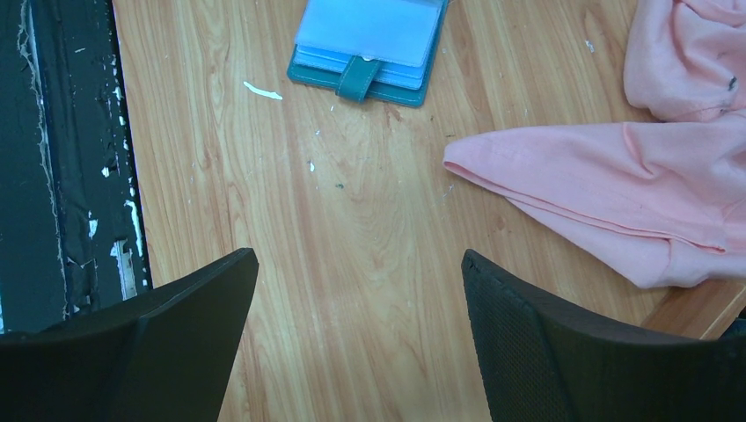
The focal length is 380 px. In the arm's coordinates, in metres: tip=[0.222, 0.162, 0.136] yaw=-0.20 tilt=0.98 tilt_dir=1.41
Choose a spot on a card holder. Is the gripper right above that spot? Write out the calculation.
Card holder: pixel (366, 57)
Spot straight below the gripper: (369, 254)
Error right in the image ≈ -0.001 m
Error up in the image ≈ 0.137 m
Image right, in the arm's axes = (cos(yaw), sin(yaw)) = (cos(-0.20), sin(-0.20)) = (0.980, -0.199)
Image up, in the arm's axes = (-sin(yaw), cos(yaw)) = (0.199, 0.980)
Move = error right × image right + error up × image up = -0.001 × (0.980, -0.199) + 0.137 × (0.199, 0.980) = (0.026, 0.134) m
Target = tip + move = (0.222, 0.162) + (0.026, 0.134) = (0.248, 0.296) m
Distance to move = √(0.026² + 0.134²) = 0.136 m
Lined up (within 0.02 m)? 0.136 ≥ 0.02, so no
